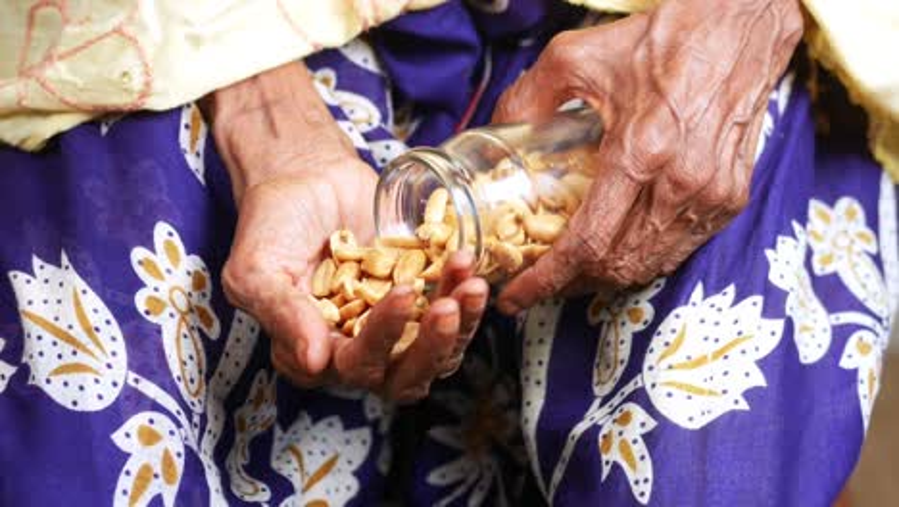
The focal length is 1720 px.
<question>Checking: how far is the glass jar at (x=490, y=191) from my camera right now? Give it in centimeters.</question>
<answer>74.1</answer>
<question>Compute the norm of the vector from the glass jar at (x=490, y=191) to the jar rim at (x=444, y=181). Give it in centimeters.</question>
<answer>3.0</answer>
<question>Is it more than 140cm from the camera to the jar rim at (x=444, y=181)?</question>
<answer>no</answer>
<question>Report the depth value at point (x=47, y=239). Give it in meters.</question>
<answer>0.763</answer>
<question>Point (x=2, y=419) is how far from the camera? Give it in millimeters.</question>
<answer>711</answer>
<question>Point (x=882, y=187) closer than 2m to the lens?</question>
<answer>yes</answer>
